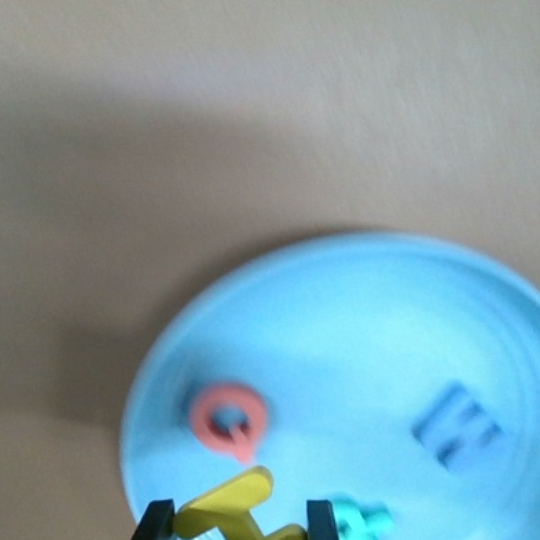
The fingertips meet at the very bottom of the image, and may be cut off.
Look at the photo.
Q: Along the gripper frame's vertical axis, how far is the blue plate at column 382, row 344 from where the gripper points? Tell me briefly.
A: Go 0.047 m up.
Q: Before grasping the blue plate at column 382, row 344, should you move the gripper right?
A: yep
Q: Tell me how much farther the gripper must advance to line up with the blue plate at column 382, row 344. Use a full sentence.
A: To be level with the blue plate at column 382, row 344, the gripper must still advance 0.064 m.
